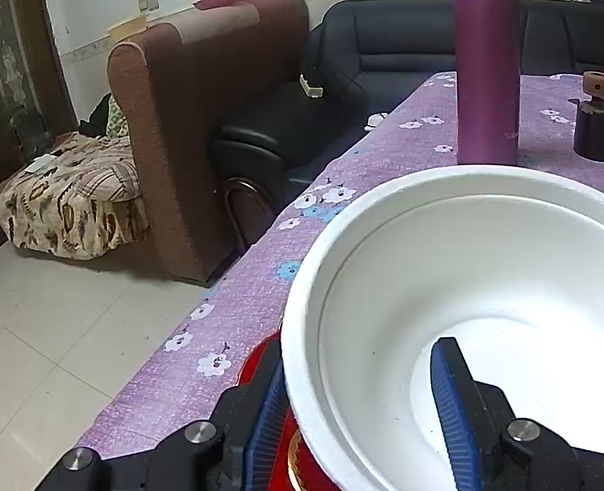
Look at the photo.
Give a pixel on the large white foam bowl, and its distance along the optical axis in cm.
<505, 298>, 16.3 centimetres

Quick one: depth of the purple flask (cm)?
33.2

